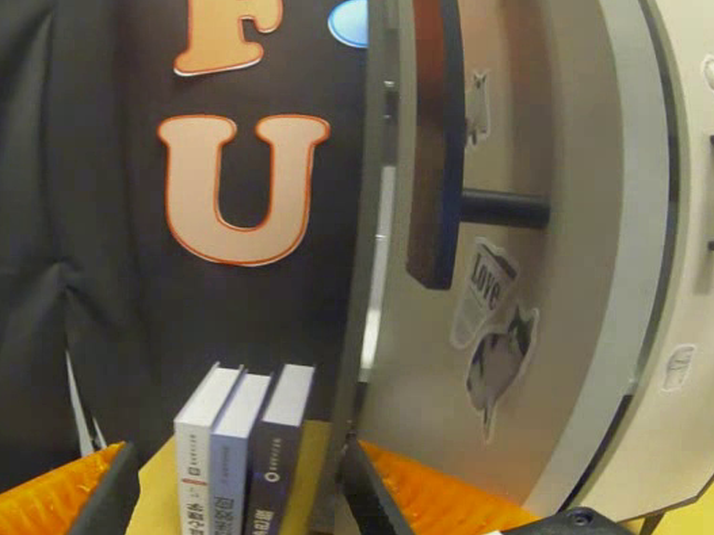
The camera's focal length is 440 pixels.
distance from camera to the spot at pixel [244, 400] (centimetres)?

38.9 cm.

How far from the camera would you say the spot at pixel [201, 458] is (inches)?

13.3 in.

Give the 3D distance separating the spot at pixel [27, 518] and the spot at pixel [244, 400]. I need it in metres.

0.328 m.

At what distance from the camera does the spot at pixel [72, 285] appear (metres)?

0.673 m.

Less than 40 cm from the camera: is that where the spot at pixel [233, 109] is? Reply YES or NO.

NO.

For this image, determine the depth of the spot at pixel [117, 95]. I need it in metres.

0.686 m.

